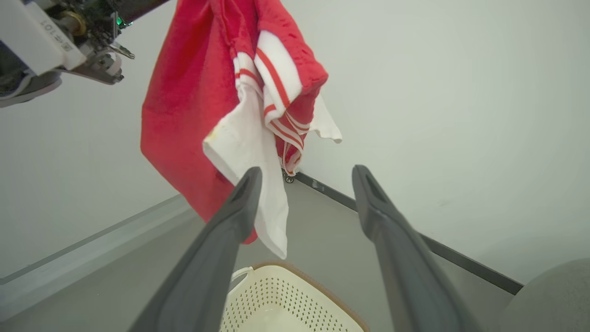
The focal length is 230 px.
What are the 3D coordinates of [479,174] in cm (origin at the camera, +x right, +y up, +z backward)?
(48.8, -2.4, -58.6)

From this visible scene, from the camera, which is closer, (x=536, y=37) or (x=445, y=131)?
(x=536, y=37)

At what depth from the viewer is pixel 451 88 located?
564mm

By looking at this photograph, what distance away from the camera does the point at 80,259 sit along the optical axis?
0.66 m

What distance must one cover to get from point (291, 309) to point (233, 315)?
0.458ft

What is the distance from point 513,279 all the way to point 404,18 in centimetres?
77.8

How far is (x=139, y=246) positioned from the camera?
2.352 ft

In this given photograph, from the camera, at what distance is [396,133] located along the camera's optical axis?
69.2cm

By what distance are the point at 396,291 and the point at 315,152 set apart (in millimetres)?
863

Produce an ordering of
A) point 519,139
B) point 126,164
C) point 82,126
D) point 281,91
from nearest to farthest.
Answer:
point 281,91 → point 519,139 → point 82,126 → point 126,164

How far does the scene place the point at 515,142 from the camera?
51.7cm

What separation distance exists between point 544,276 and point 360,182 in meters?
0.53

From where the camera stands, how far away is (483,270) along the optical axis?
65.7 centimetres

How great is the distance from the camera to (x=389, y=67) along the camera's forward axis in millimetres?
641

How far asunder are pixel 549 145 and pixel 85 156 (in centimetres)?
115.8

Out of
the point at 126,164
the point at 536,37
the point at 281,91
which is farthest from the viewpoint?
the point at 126,164

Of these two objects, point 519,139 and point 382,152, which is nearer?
point 519,139

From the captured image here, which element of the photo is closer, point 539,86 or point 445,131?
point 539,86

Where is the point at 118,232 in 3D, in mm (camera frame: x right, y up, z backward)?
(-579, -223, -738)

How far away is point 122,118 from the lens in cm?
65.2

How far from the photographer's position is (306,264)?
2.308 feet

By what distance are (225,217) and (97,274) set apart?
83.9 cm

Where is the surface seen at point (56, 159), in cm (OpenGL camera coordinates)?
(-62.5, 1.5, -57.5)
